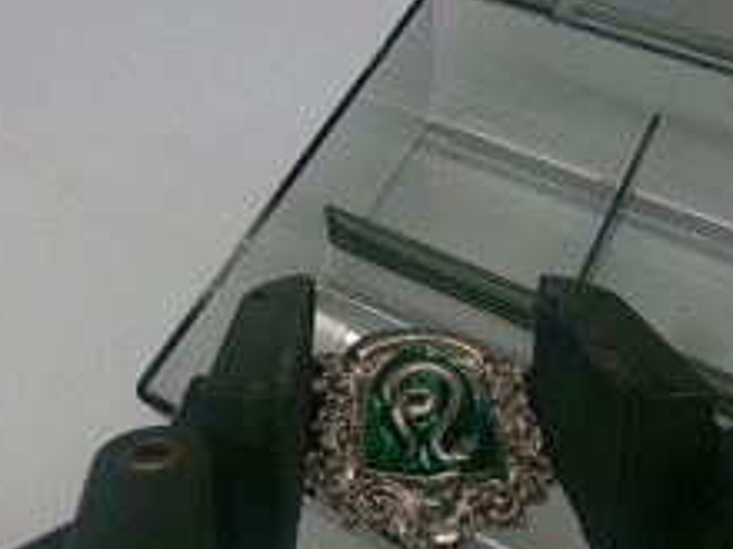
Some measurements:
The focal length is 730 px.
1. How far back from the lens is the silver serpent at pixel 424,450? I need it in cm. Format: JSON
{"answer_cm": 9.1}
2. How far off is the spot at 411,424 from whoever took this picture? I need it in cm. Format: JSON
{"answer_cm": 9.2}
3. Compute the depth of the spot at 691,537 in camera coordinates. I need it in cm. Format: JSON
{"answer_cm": 7.2}
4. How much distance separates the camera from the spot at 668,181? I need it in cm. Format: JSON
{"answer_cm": 19.2}
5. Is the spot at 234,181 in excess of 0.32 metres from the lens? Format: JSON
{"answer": false}
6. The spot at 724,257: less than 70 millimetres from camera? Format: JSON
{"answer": false}
